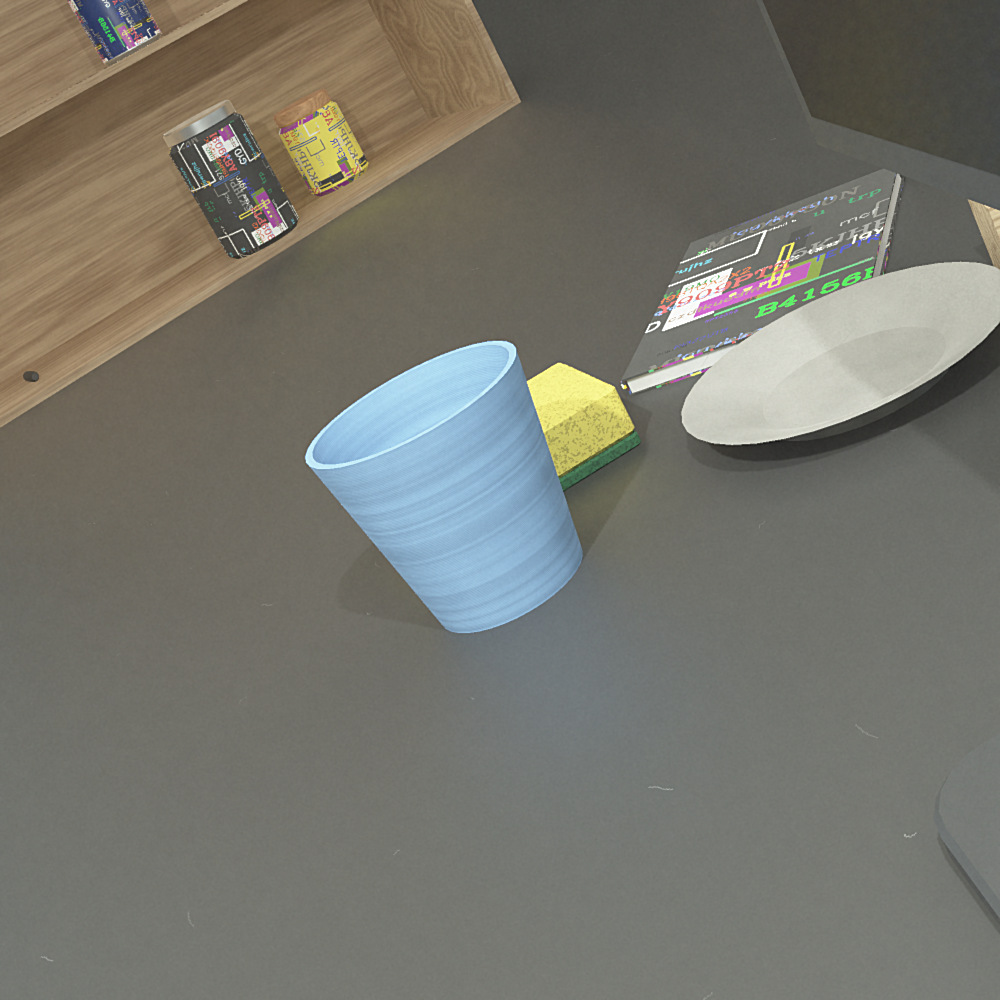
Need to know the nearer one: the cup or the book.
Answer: From the camera's viewpoint, the closer of the cup and the book is the cup.
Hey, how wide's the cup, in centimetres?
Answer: A gripper closing on the cup needs an opening of about 7.6 cm.
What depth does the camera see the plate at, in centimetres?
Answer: Measured from the camera, the plate is 66.5 cm away.
